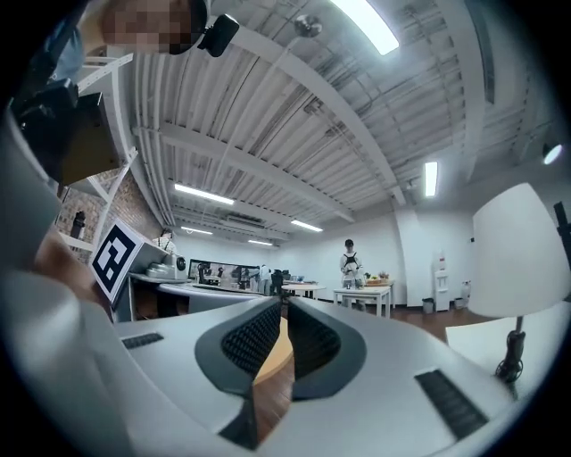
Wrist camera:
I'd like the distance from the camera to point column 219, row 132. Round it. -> Around 1.6 m
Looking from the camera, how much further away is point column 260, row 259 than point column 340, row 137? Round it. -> Around 3.8 m
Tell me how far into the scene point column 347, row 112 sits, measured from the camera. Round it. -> Around 1.1 m
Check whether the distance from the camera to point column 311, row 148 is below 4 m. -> Yes
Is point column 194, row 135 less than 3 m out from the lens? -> Yes
